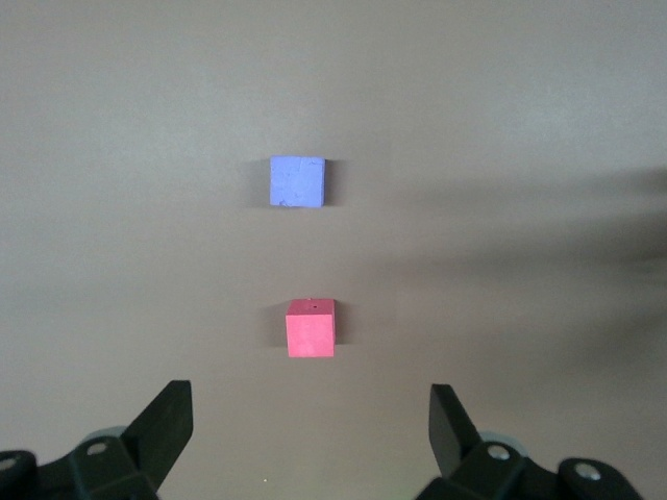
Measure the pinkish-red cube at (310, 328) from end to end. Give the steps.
Real size ~ 7.7 cm
Opposite edges: (310, 299), (310, 356)
Size in the image = 356 - 299 = 57 px
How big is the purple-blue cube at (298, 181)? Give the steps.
Real size ~ 6.2 cm
Opposite edges: (271, 181), (323, 182)
Size in the image = sqrt((323 - 271)**2 + (182 - 181)**2) = 52 px
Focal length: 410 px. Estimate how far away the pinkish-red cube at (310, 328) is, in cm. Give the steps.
Distance = focal length * real size / size in the image = 410 * 7.7 / 57 = 55.4 cm
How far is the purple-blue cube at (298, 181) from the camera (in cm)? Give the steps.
Distance = focal length * real size / size in the image = 410 * 6.2 / 52 = 48.9 cm
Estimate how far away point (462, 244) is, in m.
0.55
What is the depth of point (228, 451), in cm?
63.0
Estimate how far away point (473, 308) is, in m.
0.57
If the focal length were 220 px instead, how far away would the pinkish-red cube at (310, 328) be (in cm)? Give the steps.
Distance = focal length * real size / size in the image = 220 * 7.7 / 57 = 29.7 cm
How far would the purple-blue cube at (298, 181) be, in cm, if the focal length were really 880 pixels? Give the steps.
Distance = focal length * real size / size in the image = 880 * 6.2 / 52 = 104.9 cm
